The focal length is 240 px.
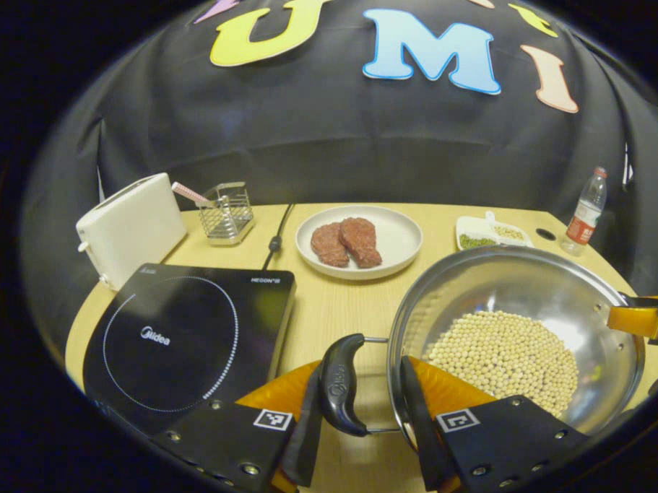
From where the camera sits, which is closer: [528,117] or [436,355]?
[436,355]

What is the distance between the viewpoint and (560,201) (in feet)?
1.557

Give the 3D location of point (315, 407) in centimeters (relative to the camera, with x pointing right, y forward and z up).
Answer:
(-1.0, 8.2, -8.4)

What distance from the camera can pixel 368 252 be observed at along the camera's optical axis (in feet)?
1.153

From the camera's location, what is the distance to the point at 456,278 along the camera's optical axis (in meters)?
0.196

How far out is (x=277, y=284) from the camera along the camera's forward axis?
0.847ft

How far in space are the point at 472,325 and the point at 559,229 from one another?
21.28 inches

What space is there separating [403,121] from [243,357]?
578mm

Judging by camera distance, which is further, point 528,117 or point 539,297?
point 528,117

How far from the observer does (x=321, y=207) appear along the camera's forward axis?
56.5cm

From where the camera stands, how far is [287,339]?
25.0 centimetres

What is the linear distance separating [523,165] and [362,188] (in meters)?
0.485

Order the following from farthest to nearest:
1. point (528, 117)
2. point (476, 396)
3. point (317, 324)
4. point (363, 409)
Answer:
point (528, 117)
point (317, 324)
point (363, 409)
point (476, 396)

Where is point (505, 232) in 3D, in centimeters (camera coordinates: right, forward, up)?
(36.3, 37.8, 3.4)

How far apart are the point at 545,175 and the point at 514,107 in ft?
0.872

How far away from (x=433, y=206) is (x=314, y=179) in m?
0.310

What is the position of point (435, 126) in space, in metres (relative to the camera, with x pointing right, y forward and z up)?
(0.242, 0.443, 0.332)

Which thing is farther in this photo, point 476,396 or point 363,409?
point 363,409

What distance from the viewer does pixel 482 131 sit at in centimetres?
42.2

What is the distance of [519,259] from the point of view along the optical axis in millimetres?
193

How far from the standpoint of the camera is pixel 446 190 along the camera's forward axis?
0.538 meters

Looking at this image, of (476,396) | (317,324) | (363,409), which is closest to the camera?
(476,396)

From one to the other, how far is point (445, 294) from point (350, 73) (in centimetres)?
54.7
